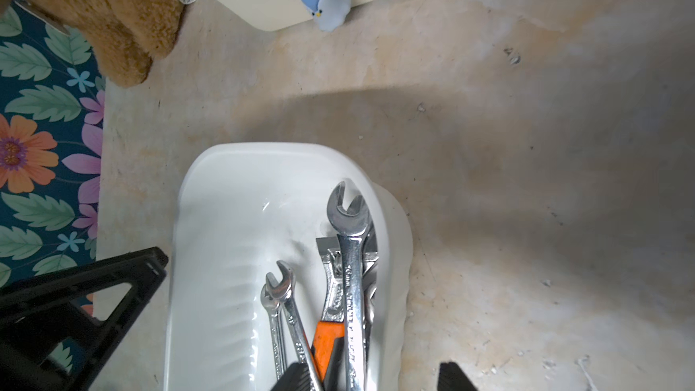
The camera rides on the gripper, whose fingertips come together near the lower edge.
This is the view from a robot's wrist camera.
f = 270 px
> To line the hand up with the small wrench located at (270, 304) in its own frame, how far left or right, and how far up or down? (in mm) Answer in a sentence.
The sideways and vertical offset from the gripper's axis to the small wrench located at (270, 304) is 68 mm to the left and 53 mm down.
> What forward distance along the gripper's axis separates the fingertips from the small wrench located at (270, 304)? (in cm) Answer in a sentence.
The forward offset of the small wrench located at (270, 304) from the gripper's fingertips along the gripper's pointing direction is 9.6 cm.
